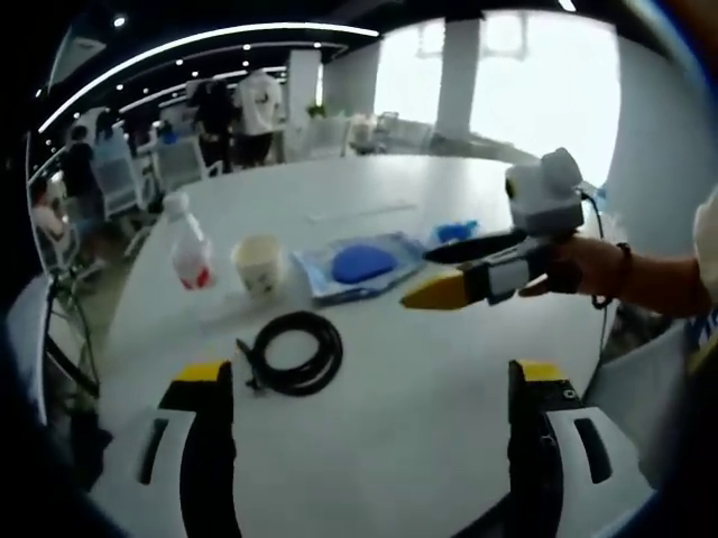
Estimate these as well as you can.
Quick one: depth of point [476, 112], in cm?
216.8 centimeters.
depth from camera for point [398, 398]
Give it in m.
0.218 meters.
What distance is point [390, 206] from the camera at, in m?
0.598 meters.
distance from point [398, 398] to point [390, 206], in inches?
18.7 inches.
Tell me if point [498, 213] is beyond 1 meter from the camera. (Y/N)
N.
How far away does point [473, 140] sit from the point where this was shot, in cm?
214.3 centimeters.
